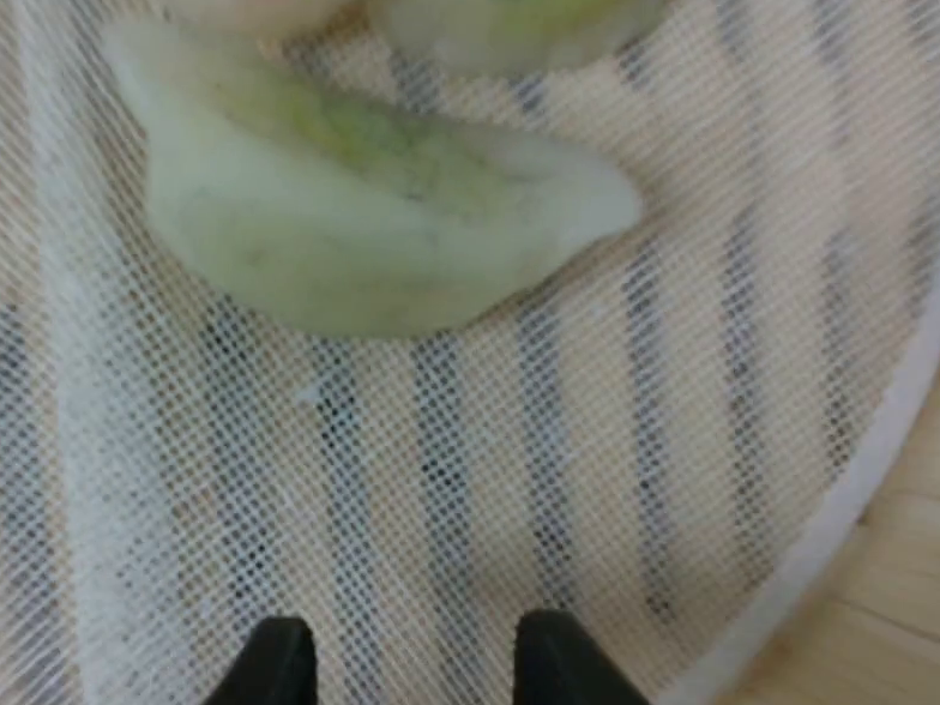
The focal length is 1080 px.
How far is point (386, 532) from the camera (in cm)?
14.9
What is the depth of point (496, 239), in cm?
14.1
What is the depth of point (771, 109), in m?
0.15
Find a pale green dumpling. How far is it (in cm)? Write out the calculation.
Position in the image: (369, 216)
Edge pixels: (310, 332), (379, 103)
Apparent size = √((379 − 310)² + (332 − 103)²) = 239 px
Physical size ≈ 3.1 cm
Depth = focal length × physical size ÷ apparent size = 1080 × 3.1 ÷ 239 = 14.0 cm
